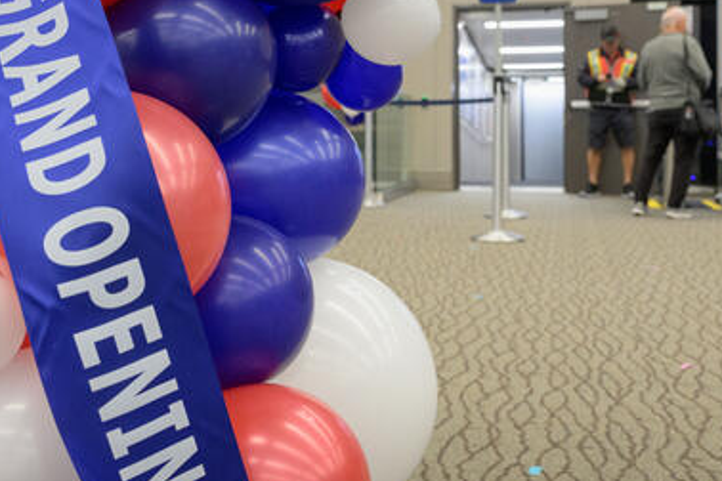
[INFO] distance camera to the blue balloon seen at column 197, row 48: 1.45 meters
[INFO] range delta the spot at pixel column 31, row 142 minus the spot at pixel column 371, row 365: -0.26 meters
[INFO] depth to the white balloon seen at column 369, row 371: 1.61 meters
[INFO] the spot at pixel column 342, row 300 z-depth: 1.64 meters
